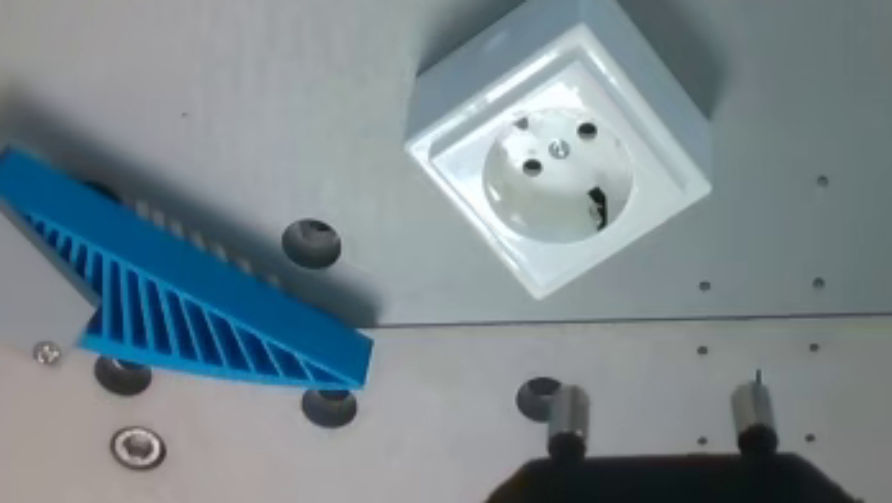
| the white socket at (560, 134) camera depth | 42.6 cm |
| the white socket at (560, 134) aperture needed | 7.0 cm |
